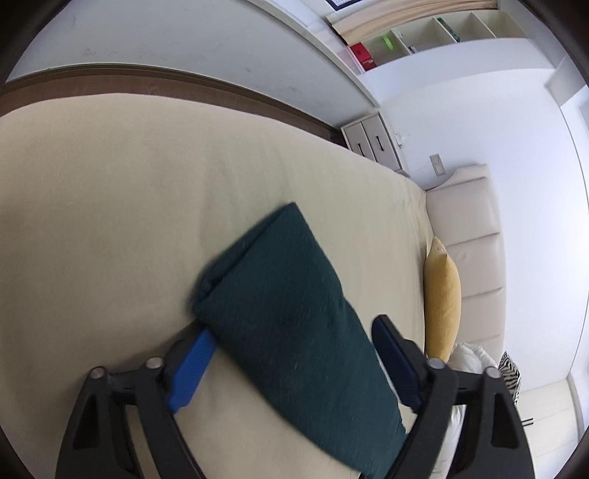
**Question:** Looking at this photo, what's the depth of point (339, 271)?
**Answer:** Maybe 22.4 centimeters.

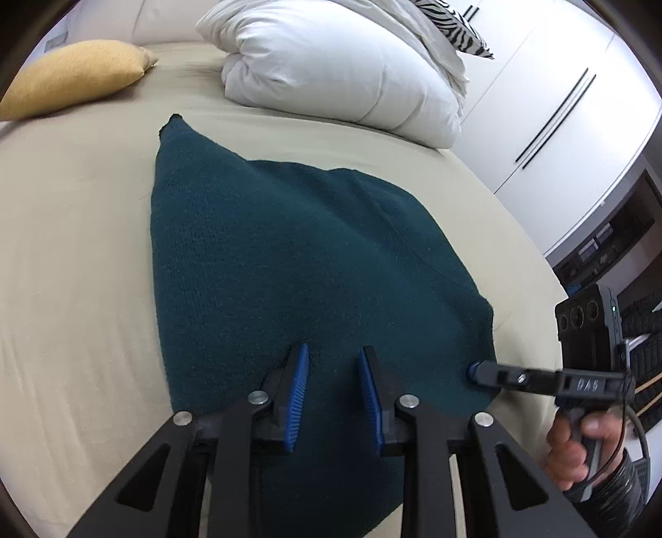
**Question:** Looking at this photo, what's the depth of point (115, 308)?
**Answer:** Maybe 10.0 centimeters.

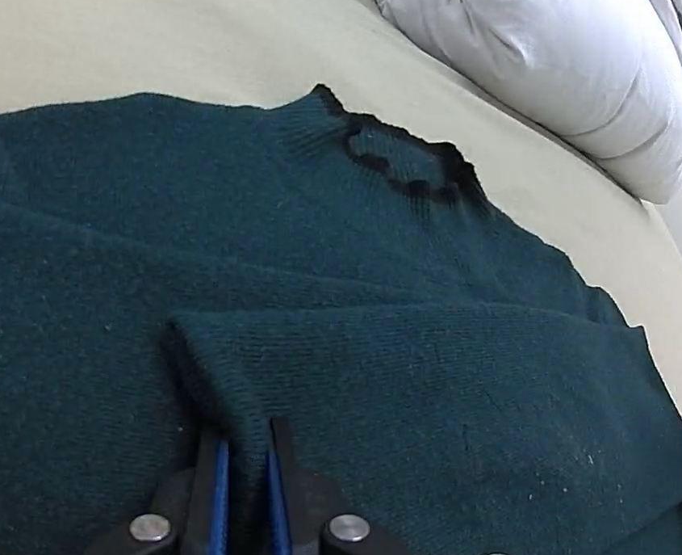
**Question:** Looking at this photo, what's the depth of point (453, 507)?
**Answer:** Maybe 13.5 centimeters.

